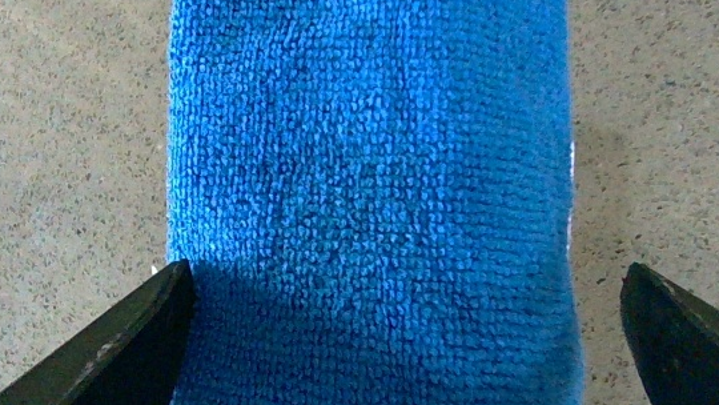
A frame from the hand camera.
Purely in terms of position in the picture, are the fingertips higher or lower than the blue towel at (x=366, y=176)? lower
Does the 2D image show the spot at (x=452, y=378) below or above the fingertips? below
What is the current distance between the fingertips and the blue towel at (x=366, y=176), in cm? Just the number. 2.4
